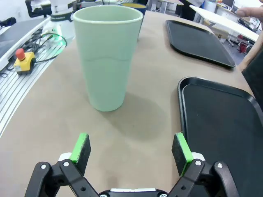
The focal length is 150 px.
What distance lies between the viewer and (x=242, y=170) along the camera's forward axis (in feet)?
0.659

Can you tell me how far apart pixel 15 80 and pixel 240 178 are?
76.3cm

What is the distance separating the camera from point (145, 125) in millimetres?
252

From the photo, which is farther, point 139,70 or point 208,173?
point 139,70

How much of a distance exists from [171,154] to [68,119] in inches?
7.06

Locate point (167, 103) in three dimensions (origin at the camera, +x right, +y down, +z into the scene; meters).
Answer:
(0.071, 0.002, 0.292)

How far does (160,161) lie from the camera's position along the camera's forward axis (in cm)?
21.2

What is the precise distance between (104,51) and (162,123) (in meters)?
0.160

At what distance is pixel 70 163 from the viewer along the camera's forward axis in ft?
0.292

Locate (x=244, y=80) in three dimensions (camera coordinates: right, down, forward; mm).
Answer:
(386, -75, 406)

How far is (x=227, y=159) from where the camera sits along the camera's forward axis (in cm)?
21.6

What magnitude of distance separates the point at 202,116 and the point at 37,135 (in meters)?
0.306

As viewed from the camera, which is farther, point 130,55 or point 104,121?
point 104,121

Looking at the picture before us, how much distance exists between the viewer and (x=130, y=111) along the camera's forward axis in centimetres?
26.8

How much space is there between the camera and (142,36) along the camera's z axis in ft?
1.591

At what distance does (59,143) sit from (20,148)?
0.076 meters

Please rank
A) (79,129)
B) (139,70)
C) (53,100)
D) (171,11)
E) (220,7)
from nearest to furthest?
(79,129)
(53,100)
(139,70)
(220,7)
(171,11)

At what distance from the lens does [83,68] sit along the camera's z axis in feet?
0.651

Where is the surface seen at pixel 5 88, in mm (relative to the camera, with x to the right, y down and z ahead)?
(-505, -53, 441)

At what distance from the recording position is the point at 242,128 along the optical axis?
0.266 m

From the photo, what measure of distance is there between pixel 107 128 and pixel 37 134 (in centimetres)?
12.2

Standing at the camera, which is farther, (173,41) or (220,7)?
(220,7)

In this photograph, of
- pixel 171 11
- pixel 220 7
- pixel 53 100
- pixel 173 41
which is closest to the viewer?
pixel 53 100
